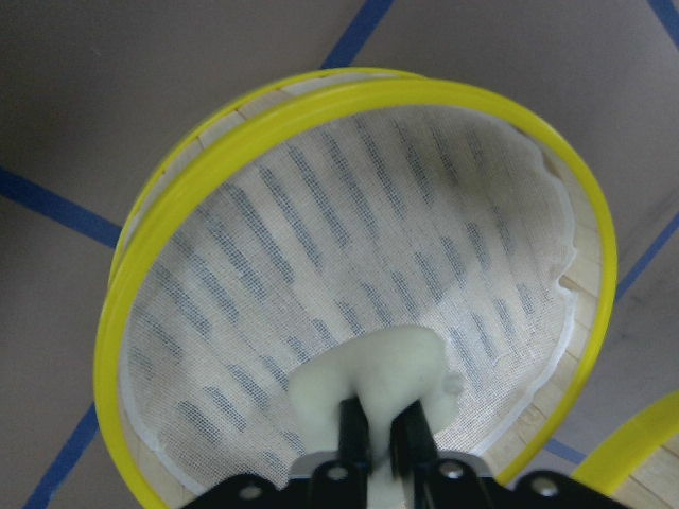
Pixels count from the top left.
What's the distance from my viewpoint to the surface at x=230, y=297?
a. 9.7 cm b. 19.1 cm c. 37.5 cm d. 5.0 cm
b
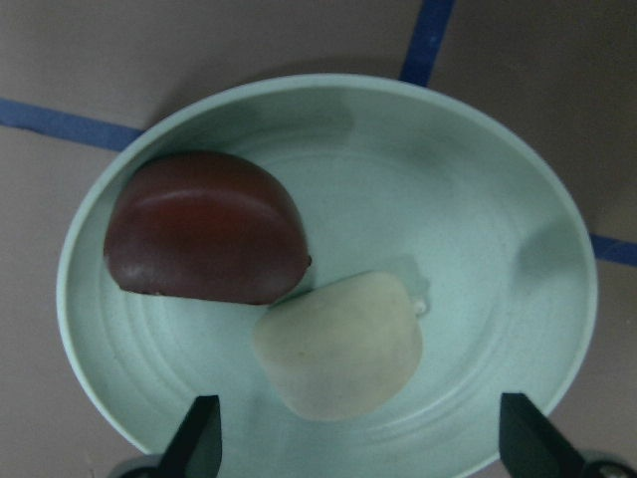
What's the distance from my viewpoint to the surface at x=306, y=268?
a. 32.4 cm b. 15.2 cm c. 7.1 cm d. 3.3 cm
b
